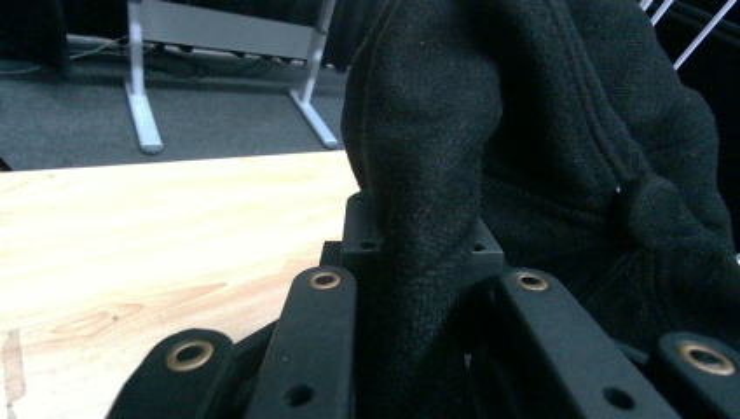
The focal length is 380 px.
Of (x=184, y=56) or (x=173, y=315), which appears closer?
(x=173, y=315)

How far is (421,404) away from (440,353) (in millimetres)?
10

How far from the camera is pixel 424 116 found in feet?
0.27

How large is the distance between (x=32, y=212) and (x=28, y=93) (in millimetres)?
1414

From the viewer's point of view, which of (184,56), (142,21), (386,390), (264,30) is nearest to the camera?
(386,390)

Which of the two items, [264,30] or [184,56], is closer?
[264,30]

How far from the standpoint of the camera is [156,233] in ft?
1.25

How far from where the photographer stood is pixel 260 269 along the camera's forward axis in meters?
0.39

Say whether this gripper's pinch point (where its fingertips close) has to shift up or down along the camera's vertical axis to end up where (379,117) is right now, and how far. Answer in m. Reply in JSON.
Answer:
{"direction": "up", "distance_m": 0.028}

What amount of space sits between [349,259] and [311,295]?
1.7 centimetres

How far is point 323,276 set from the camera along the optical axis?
0.08 meters

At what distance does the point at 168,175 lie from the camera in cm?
44.8

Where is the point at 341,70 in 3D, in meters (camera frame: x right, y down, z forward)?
(-0.189, -0.907, 2.465)

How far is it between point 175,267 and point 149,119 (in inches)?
51.33

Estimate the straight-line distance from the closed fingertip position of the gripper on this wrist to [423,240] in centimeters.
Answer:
3.9

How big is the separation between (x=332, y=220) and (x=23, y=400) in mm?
318

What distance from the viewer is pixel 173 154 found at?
1.37m

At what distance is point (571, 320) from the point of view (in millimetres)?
62

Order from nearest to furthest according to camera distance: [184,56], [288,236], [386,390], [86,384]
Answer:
[386,390], [86,384], [288,236], [184,56]

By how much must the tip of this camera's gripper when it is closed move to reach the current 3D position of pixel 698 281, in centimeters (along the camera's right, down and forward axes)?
(10.9, 1.8, 2.2)

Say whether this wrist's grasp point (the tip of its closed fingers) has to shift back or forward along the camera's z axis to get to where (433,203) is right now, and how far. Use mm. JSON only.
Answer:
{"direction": "back", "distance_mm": 37}

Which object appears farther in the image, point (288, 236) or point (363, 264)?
point (288, 236)

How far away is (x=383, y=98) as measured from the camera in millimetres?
84

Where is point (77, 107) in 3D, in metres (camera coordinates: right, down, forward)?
(-1.077, -0.378, 1.382)

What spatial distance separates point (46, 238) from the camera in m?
0.34

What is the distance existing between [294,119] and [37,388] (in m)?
1.67

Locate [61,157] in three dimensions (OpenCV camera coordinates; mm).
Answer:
(-980, -165, 1194)
